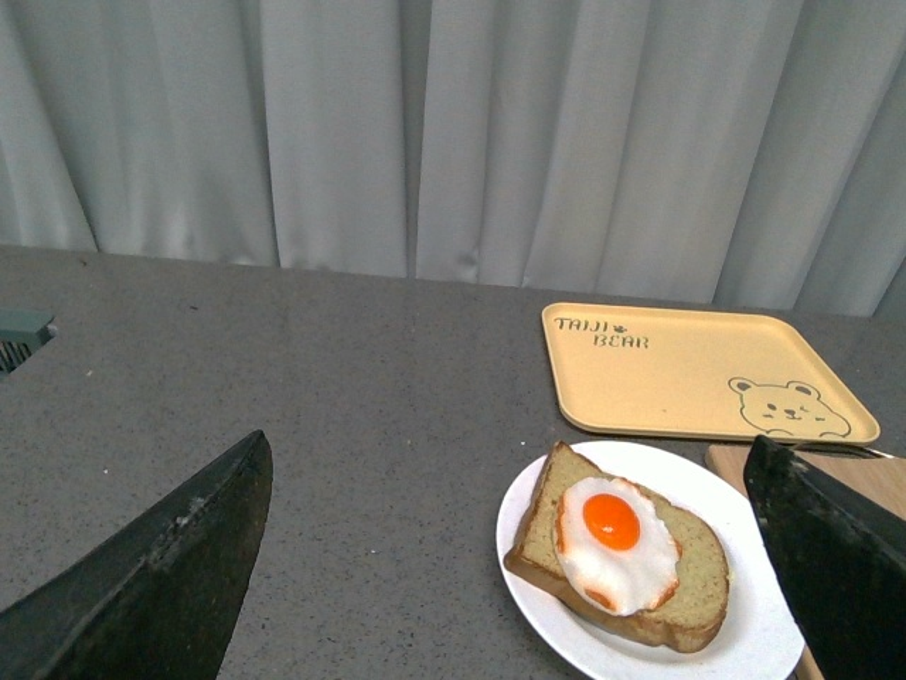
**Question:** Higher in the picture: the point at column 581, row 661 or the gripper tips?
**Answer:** the gripper tips

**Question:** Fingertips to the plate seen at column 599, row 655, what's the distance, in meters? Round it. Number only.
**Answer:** 0.29

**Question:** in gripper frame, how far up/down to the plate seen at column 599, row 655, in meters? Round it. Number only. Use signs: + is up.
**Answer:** -0.25

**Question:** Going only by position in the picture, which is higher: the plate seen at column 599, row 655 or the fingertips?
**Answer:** the fingertips

